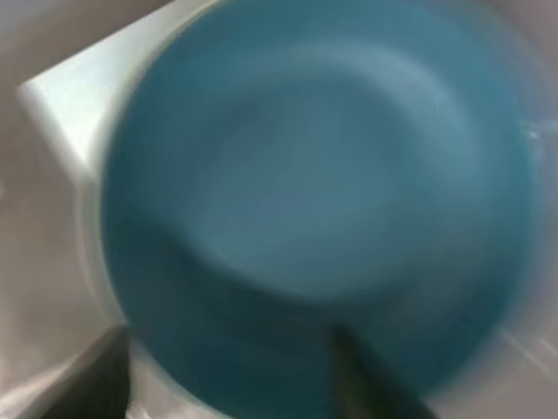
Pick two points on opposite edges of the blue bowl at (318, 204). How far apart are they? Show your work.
Physical size ≈ 21.0 cm
Opposite edges: (101, 203), (537, 203)
Apparent size = 537 − 101 = 436 px
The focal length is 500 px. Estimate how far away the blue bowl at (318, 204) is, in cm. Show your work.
Distance from the camera = focal length × physical size / apparent size = 500 × 21.0 / 436 = 24.1 cm
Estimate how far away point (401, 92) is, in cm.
25.3
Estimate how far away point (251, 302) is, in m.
0.27
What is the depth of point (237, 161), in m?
0.26
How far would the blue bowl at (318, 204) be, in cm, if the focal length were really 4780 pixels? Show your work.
Distance from the camera = focal length × physical size / apparent size = 4780 × 21.0 / 436 = 230.2 cm
